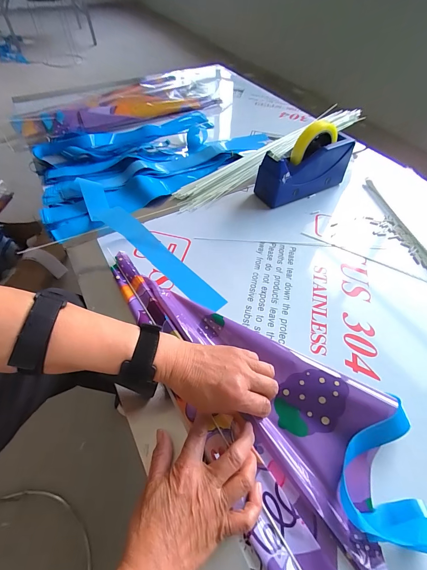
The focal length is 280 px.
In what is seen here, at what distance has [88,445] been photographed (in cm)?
73.8

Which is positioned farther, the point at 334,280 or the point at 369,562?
the point at 334,280

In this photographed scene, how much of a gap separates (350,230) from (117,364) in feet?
1.652

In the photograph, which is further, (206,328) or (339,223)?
(339,223)

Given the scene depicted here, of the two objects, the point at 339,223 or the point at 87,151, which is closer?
the point at 339,223

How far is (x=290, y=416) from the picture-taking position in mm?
339

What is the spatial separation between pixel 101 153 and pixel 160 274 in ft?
1.347

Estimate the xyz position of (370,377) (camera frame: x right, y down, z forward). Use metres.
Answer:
(0.211, 0.124, 0.373)

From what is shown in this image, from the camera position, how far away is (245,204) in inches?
23.80

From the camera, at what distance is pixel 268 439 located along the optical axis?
1.063ft

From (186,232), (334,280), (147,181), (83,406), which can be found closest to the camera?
(334,280)

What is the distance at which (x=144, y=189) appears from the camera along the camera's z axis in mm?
606

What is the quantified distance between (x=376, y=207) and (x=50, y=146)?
0.798m

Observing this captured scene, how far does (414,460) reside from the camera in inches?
12.48

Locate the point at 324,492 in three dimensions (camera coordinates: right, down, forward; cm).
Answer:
(11.9, 22.2, 29.7)

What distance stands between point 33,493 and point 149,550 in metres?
0.654

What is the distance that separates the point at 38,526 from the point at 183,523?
0.646 meters

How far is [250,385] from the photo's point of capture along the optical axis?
0.297 m

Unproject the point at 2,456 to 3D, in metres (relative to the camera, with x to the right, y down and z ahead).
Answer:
(-0.524, 0.425, 0.689)

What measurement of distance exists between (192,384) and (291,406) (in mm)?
138

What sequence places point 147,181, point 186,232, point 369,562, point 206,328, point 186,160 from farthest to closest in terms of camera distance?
point 186,160 > point 147,181 > point 186,232 > point 206,328 > point 369,562

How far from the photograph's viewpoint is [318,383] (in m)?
0.342

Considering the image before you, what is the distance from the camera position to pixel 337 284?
1.537 feet
